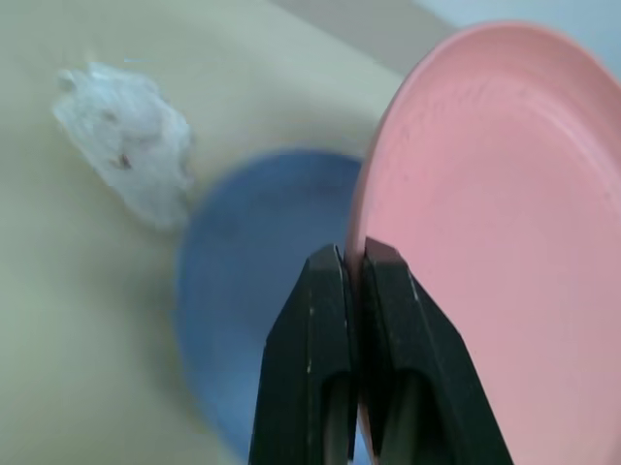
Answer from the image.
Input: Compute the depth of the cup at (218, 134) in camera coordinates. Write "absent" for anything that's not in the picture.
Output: absent
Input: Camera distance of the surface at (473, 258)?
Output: ~13.7 centimeters
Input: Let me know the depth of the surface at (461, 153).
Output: ~14.7 centimeters
